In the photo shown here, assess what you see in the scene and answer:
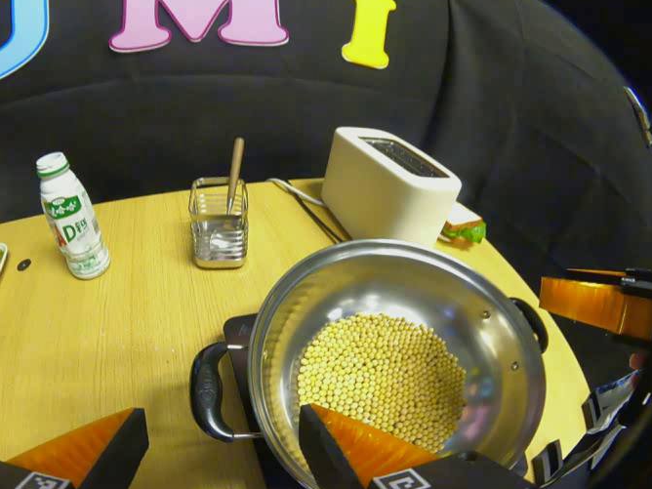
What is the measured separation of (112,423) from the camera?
0.291 ft

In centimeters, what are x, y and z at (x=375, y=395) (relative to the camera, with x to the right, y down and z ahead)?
(5.3, 14.5, 24.5)

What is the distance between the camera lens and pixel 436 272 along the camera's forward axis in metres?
0.305

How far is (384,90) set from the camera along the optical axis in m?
0.713

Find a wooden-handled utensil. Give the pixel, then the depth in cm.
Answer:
(234,170), 41.7 cm

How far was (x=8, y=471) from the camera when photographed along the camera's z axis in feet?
0.091

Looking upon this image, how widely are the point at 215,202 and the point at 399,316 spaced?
31.4cm

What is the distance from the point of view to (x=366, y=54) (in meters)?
0.618

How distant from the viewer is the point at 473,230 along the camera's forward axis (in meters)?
0.542

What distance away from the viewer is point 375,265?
11.81 inches

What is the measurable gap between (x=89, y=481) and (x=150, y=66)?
68.3cm

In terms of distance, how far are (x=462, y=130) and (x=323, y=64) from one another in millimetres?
476

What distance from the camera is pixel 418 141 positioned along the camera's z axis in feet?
2.904

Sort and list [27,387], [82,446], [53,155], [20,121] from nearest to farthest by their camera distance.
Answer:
[82,446], [27,387], [53,155], [20,121]

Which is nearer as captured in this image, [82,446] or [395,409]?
[82,446]

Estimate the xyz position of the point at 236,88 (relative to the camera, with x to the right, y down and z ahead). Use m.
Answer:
(-0.152, -0.371, 0.558)

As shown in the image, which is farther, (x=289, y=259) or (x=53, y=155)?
(x=289, y=259)

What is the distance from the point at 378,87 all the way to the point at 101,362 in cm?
84.5
